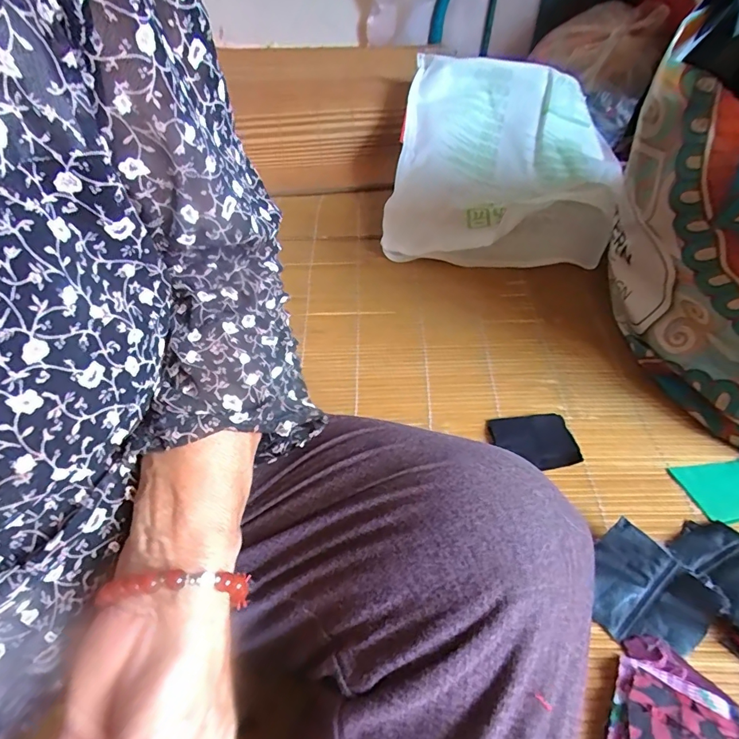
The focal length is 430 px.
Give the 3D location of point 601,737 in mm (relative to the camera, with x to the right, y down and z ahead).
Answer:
(133, 211, 249)

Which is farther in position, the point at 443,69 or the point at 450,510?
the point at 443,69

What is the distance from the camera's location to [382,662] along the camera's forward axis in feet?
0.559

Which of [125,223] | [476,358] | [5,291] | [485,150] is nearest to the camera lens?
[5,291]

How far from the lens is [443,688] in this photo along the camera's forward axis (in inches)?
6.39

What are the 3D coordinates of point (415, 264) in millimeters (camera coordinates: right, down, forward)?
(58, -133, 547)

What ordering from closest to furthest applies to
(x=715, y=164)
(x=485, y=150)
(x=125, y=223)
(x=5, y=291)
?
(x=5, y=291) < (x=125, y=223) < (x=715, y=164) < (x=485, y=150)

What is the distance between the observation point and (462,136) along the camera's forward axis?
0.652m

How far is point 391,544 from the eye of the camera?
0.187 metres

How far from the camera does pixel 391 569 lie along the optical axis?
0.599 feet

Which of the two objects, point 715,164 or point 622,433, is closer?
point 715,164

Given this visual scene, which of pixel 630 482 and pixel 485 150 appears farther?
pixel 485 150

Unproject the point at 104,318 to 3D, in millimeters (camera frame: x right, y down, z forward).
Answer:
(-111, -21, 182)

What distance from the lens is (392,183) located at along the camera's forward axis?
622mm

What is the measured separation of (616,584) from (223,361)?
0.300 m

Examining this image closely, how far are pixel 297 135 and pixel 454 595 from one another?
2.413 feet

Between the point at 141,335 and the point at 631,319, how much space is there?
0.440 metres

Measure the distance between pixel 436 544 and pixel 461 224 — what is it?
47.8cm

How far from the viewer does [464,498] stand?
0.614ft

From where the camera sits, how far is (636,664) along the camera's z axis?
268 millimetres

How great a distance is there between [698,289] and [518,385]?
0.535 feet

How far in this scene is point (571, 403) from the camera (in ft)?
1.360

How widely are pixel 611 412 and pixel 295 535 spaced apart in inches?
12.86
